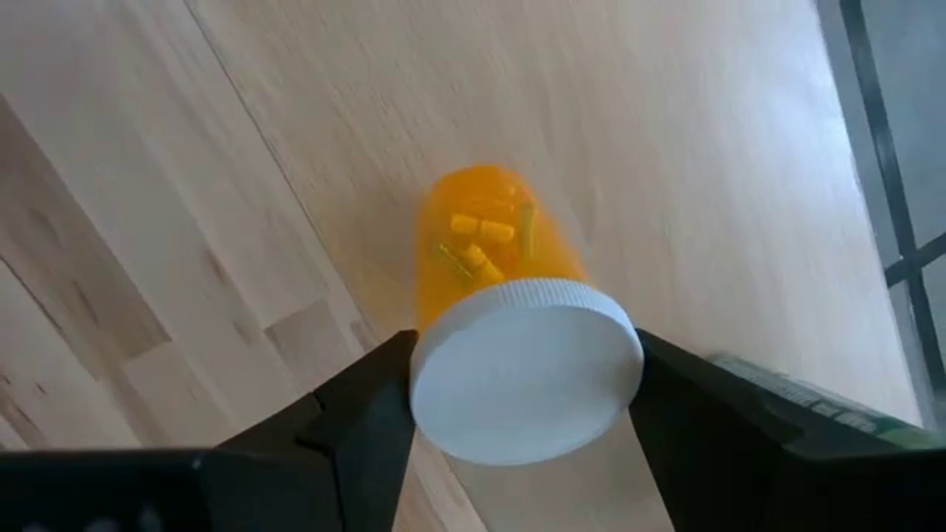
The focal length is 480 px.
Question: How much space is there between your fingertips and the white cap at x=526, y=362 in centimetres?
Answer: 2.4

